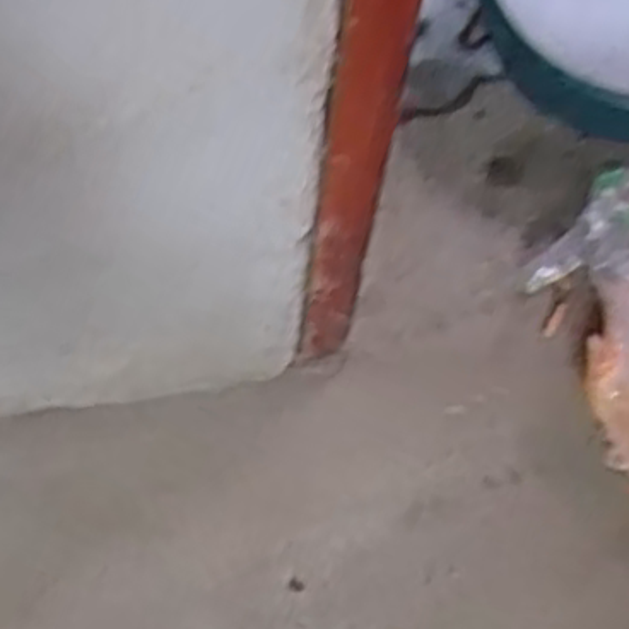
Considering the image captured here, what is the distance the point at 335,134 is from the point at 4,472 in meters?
0.43

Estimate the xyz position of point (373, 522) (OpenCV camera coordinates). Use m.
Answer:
(0.046, 0.163, 0.885)

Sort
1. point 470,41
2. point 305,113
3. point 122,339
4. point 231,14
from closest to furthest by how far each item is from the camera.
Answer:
point 231,14
point 305,113
point 122,339
point 470,41

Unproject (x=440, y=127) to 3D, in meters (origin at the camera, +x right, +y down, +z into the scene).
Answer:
(0.112, -0.168, 1.006)

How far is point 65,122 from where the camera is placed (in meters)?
0.59

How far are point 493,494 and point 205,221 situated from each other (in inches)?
14.27

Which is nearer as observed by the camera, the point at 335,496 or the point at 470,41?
the point at 335,496

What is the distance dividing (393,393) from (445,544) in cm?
13.4

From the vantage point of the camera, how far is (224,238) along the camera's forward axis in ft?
2.32

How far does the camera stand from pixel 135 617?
2.816 ft

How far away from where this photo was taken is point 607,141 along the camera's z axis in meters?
0.97

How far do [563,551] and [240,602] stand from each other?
25.5 centimetres

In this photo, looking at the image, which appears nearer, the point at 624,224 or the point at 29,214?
the point at 29,214

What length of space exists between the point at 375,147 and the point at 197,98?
4.44 inches

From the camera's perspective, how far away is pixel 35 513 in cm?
88.2

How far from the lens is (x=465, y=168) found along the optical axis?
3.254 feet

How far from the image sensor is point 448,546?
2.873 feet

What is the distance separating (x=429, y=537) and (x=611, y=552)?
0.14 metres

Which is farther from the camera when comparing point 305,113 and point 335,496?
point 335,496

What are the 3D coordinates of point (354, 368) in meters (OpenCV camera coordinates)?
(0.034, 0.046, 0.951)

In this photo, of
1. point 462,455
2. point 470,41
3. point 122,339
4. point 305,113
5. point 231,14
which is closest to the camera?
point 231,14

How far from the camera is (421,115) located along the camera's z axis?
101.4 centimetres

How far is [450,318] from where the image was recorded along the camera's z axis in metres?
0.97
